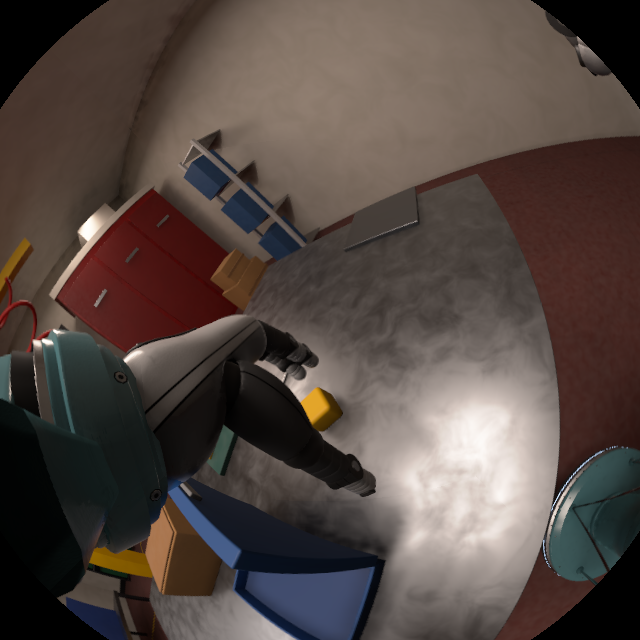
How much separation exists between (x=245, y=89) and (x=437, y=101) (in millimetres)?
2118

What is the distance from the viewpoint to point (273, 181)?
109.14 inches

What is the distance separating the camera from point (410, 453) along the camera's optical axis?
276mm

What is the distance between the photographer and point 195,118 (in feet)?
6.445

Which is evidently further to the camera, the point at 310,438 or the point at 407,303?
the point at 407,303

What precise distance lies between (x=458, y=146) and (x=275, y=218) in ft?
7.724

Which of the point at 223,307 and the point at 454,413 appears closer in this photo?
the point at 454,413

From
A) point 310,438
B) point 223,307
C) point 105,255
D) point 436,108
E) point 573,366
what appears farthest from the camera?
point 223,307

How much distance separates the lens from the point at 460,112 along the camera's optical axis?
1338 mm

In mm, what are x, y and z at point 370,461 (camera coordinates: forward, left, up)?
(307, -79, -220)

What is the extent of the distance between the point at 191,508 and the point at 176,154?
13.949 ft

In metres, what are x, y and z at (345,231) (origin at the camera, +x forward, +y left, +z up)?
(0.821, -0.096, 0.332)

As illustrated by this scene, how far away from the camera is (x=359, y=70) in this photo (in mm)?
1291

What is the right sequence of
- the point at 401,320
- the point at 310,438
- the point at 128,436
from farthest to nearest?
the point at 401,320 → the point at 310,438 → the point at 128,436

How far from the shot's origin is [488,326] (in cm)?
29.8

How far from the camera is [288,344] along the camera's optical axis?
16.7cm

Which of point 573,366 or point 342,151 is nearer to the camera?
point 573,366

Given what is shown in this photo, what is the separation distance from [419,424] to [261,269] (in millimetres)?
3289

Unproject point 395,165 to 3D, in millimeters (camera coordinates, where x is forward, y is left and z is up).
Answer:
(2161, -874, 1788)

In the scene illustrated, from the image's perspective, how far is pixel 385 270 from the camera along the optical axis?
54.4cm

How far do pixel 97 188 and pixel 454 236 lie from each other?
541.9cm

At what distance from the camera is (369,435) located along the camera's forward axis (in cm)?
33.7

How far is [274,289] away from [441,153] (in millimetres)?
2455
